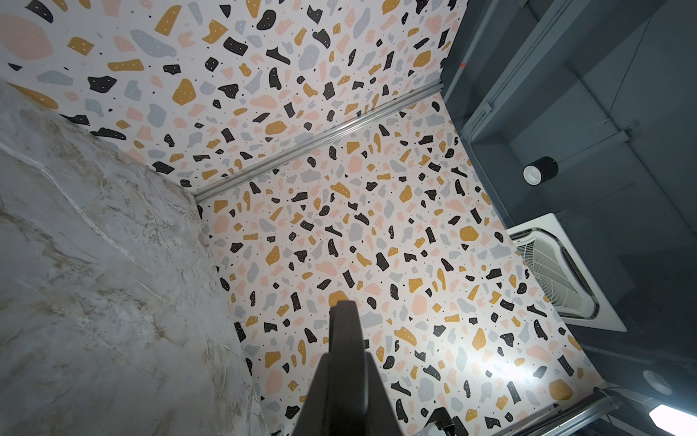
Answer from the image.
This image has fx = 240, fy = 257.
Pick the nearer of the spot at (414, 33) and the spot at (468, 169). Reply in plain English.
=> The nearer to the camera, of the spot at (414, 33) and the spot at (468, 169), is the spot at (414, 33).
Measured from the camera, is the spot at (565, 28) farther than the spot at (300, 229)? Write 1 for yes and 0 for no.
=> 1
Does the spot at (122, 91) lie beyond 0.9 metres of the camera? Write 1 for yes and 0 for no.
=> 0
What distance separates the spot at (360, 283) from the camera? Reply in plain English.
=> Relative to the camera, the spot at (360, 283) sits at a depth of 0.81 metres.
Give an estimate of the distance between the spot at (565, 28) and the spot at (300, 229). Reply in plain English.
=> As the crow flies, the spot at (565, 28) to the spot at (300, 229) is 2.36 metres.
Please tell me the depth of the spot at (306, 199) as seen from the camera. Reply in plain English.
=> The spot at (306, 199) sits 0.85 metres from the camera.
